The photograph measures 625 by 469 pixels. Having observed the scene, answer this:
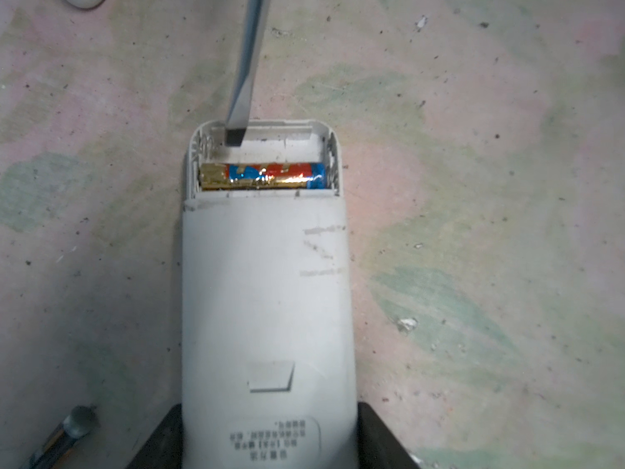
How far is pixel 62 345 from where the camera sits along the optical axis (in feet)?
0.31

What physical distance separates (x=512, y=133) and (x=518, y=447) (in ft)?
0.33

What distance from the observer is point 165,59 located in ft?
0.39

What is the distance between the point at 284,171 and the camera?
0.324 ft

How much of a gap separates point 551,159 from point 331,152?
3.14 inches

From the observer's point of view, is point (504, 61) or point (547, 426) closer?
point (547, 426)

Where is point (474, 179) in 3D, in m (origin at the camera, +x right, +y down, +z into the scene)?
(0.058, -0.018, 0.116)

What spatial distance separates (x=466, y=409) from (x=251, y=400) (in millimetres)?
74

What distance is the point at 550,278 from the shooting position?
11.1cm

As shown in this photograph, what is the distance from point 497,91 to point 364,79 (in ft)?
0.16

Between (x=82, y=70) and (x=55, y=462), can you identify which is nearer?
(x=55, y=462)

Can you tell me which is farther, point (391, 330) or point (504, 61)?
point (504, 61)

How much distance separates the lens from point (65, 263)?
101 mm

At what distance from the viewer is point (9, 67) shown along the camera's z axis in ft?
0.38

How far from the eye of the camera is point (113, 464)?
0.09m

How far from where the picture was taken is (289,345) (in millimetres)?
83

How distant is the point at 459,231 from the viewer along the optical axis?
112 mm

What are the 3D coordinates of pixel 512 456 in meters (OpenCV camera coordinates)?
(0.065, 0.069, 0.100)

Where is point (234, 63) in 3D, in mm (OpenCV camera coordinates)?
(-34, -67, 120)

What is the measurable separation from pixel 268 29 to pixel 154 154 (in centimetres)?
6.9

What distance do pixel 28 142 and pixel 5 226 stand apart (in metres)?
0.04
